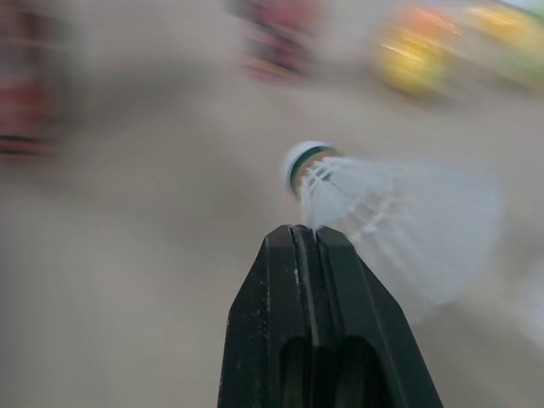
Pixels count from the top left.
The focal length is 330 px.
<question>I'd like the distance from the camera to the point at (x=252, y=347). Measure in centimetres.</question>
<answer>Approximately 5.7 centimetres</answer>
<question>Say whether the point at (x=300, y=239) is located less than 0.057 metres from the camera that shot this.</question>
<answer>Nope</answer>
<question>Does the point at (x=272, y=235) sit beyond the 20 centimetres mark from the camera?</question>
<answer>Nope</answer>
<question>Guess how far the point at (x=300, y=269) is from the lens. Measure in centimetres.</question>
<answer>Approximately 6.9 centimetres</answer>
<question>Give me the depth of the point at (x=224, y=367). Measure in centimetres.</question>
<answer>Approximately 5.5 centimetres</answer>
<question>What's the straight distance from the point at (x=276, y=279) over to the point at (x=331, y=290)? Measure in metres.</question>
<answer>Approximately 0.011 metres</answer>
